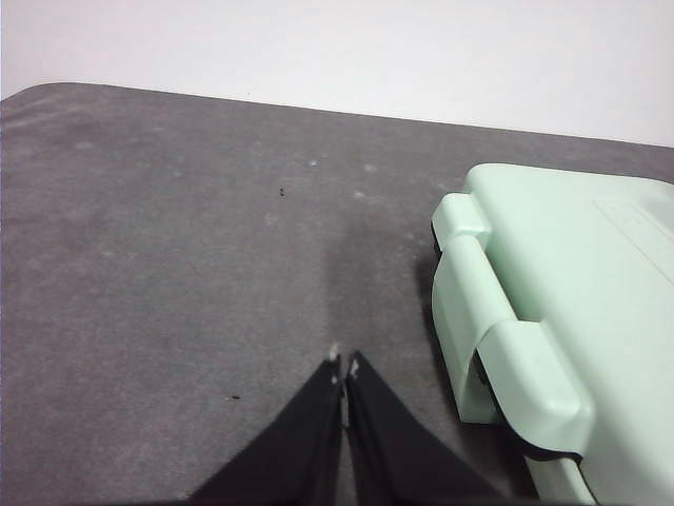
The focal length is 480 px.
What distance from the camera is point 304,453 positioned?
0.077 metres

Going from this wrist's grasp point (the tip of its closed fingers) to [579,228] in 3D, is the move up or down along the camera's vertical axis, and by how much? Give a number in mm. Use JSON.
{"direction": "up", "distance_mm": 44}

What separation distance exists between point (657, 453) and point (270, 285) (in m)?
0.240

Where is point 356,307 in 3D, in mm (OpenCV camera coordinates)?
(8, 36, 323)

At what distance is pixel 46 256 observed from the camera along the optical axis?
0.330 m

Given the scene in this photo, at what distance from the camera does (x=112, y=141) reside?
502 mm

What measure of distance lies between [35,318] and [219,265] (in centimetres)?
11.5

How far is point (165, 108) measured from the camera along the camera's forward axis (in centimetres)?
61.6

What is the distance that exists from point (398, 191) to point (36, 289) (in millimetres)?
320

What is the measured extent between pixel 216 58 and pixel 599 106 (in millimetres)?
544

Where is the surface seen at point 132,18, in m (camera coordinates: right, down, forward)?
(-0.268, -0.296, 0.605)

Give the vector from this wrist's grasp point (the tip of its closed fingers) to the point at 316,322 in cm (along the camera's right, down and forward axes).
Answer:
(-1.9, 1.4, 18.3)

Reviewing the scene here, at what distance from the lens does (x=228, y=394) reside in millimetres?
251

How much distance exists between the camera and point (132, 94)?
64.7cm

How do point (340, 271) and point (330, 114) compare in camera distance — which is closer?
point (340, 271)

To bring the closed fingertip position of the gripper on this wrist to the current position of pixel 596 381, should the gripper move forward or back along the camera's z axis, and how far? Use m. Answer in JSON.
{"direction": "forward", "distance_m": 0.051}

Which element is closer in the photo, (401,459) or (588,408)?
(401,459)

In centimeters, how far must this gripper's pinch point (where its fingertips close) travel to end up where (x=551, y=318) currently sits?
12.0

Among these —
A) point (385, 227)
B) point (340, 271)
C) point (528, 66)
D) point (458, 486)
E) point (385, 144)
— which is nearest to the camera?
point (458, 486)

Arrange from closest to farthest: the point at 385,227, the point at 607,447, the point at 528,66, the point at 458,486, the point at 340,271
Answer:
the point at 458,486
the point at 607,447
the point at 340,271
the point at 385,227
the point at 528,66

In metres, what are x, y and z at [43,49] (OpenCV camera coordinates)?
(-0.391, -0.265, 0.621)

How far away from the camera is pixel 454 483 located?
0.069 metres

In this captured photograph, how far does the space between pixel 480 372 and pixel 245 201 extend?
28.0 cm

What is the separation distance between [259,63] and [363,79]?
142 mm

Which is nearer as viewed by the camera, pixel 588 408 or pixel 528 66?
pixel 588 408

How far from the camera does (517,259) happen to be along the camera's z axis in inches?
9.60

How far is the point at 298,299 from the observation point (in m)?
0.324
